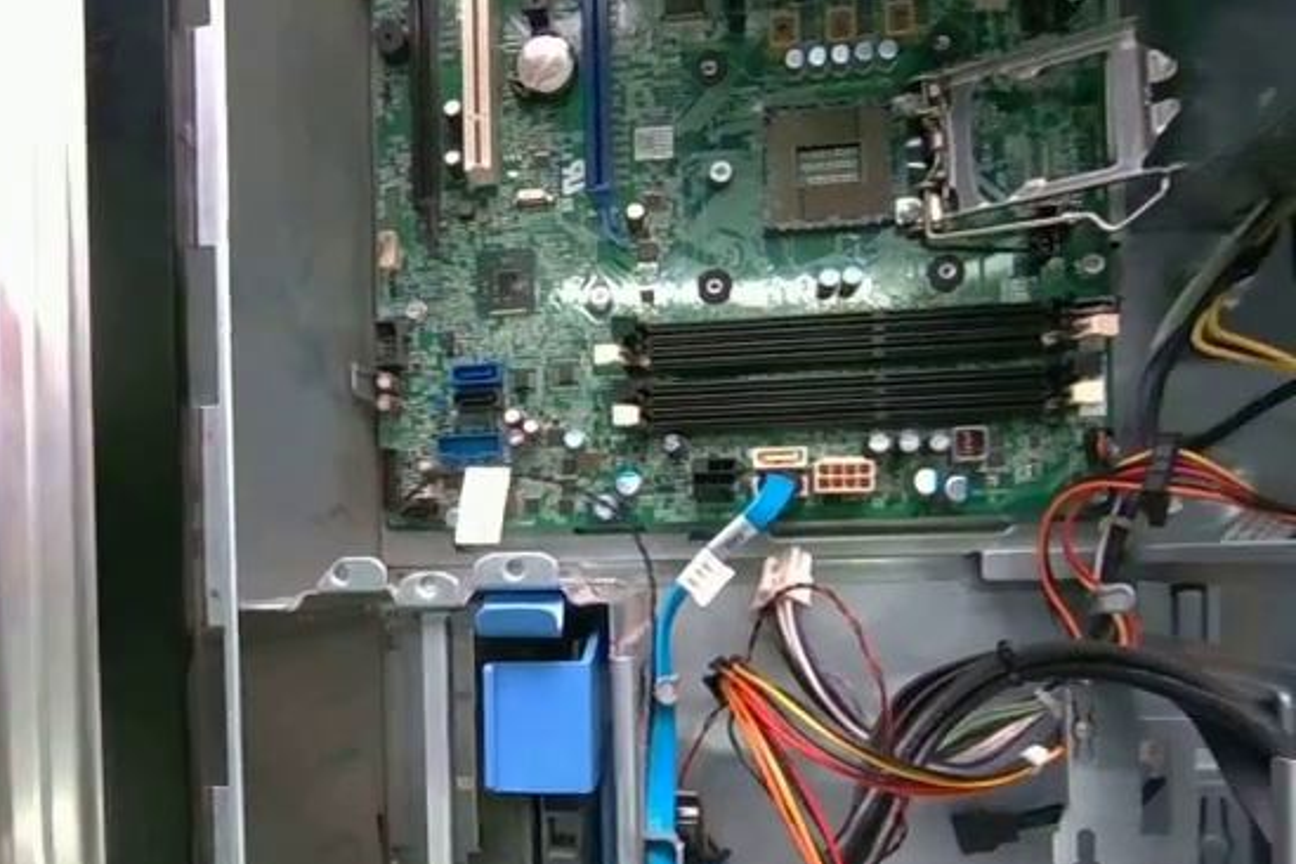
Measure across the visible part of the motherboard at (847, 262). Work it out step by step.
Actual span ≈ 24.5 cm
Edge pixels: (376, 262), (1113, 262)
Span in the image = 1113 − 376 = 737 px
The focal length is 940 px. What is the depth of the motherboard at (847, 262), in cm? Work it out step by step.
Depth = focal length × actual span ÷ span in the image = 940 × 24.5 ÷ 737 = 31.2 cm
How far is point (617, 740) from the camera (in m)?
0.194
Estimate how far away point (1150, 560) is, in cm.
26.5
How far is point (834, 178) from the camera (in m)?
0.310
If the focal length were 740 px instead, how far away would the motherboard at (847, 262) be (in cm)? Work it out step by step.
Depth = focal length × actual span ÷ span in the image = 740 × 24.5 ÷ 737 = 24.6 cm
